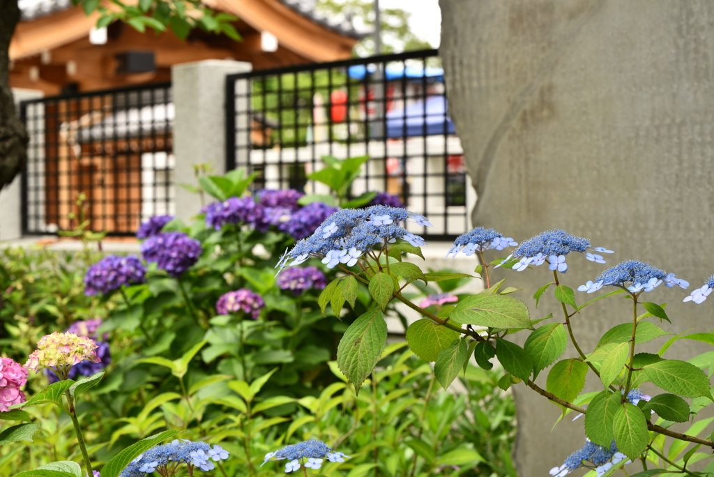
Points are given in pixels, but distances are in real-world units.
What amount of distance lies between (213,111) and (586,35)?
12.3ft

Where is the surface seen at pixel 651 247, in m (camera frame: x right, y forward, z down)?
(0.98, 2.02, 0.03)

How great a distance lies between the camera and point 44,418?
8.07ft

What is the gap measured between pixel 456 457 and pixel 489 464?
358 mm

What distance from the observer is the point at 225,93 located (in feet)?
17.4

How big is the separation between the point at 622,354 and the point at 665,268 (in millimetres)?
1165

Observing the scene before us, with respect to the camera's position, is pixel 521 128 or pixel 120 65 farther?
pixel 120 65

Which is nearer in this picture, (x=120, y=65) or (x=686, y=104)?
(x=686, y=104)

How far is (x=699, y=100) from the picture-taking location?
6.36ft

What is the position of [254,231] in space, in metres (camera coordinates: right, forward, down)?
(-0.49, 2.90, -0.03)

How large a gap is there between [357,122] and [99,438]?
331 cm

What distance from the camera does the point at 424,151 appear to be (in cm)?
470

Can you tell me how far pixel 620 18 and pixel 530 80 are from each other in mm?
344

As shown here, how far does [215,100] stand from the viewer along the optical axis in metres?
5.25

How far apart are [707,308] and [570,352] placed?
48 cm

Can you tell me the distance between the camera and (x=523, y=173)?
2.21 m

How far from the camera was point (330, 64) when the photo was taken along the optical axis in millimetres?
4691

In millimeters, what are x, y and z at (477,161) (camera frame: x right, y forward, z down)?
(459, 2309, -294)

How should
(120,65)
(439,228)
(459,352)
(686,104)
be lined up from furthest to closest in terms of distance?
(120,65), (439,228), (686,104), (459,352)

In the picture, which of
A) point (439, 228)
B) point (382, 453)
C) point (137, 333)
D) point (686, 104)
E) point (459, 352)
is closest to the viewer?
point (459, 352)

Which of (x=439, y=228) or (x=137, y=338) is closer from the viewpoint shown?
(x=137, y=338)

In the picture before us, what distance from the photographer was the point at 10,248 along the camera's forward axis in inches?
189

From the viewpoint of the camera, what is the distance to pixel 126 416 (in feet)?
9.08
